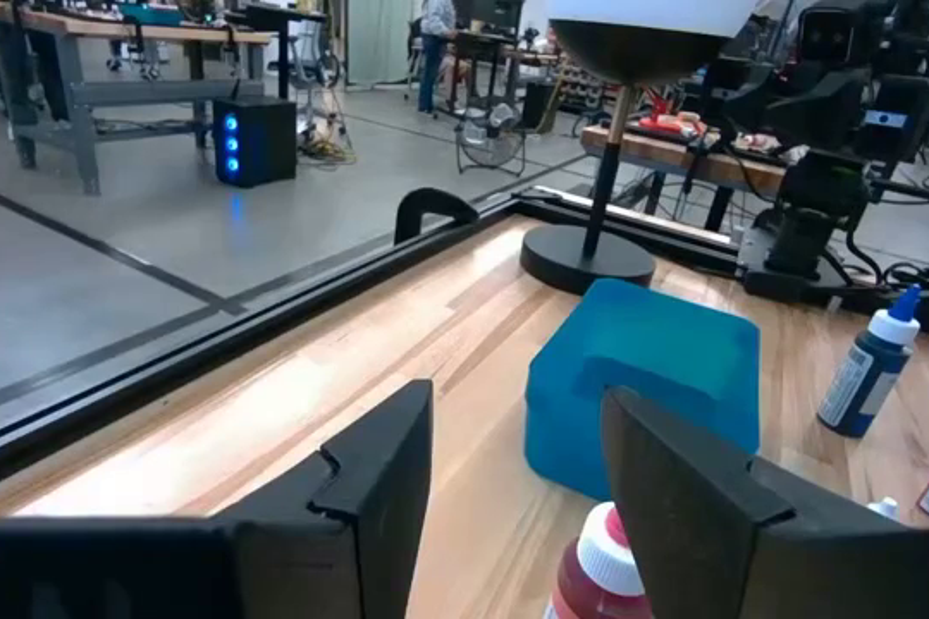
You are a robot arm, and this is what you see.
The blue bottle sits, compared with the white cap @ (604, 556), to the right in the photo.
Pushing the white cap @ (604, 556) to the blue bottle moves it, in depth from the camera, farther
the on-screen vertical direction for getting the blue bottle to the white cap @ (604, 556) is down
